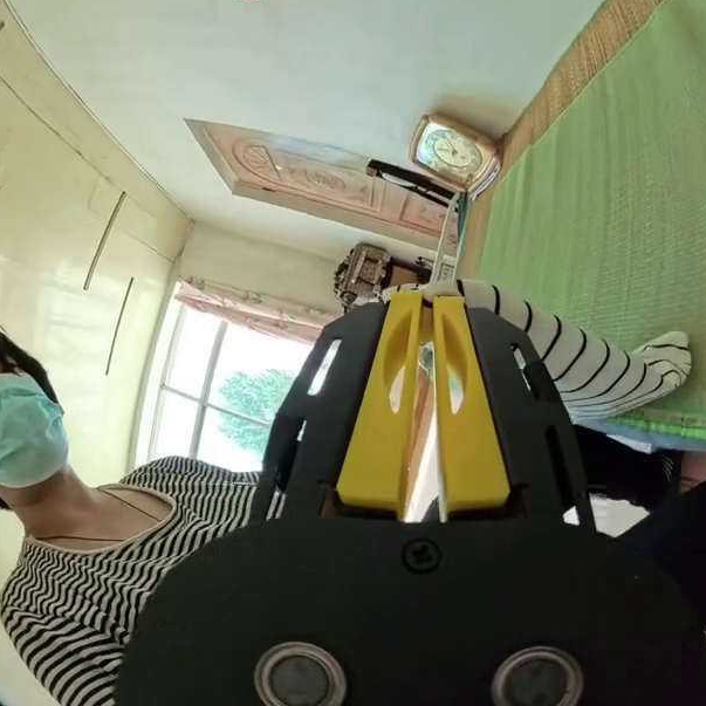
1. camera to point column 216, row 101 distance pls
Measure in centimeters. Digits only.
129.3
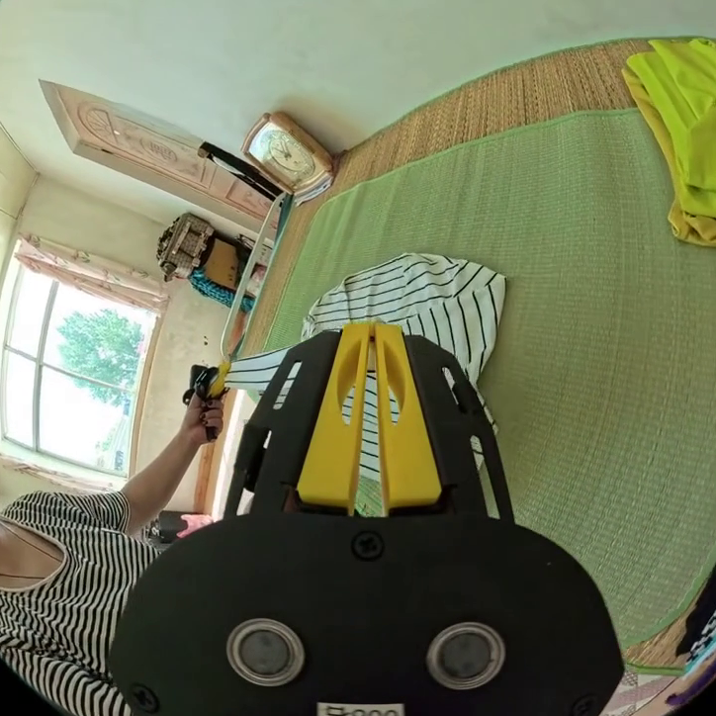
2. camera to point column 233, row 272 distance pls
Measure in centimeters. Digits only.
236.0
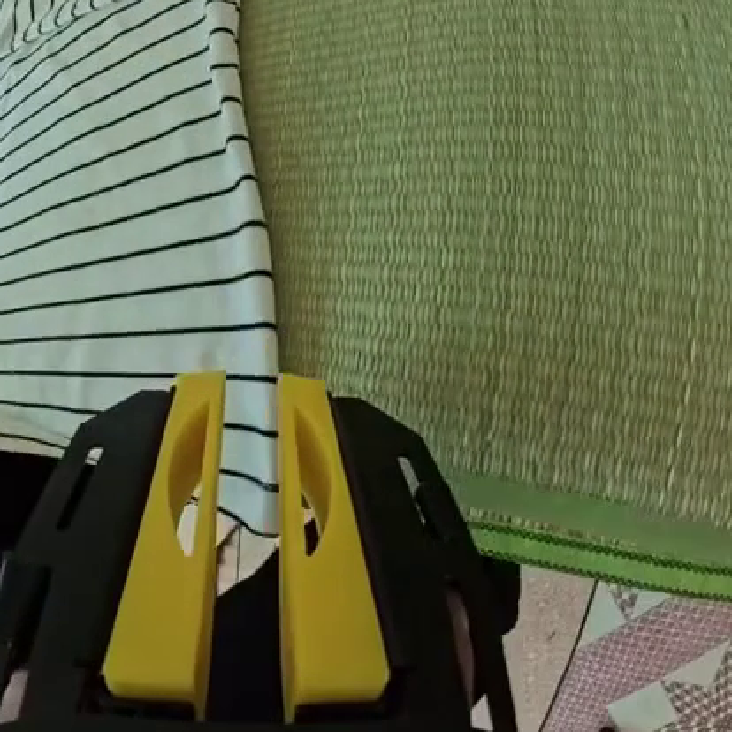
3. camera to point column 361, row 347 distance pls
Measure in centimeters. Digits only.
20.8
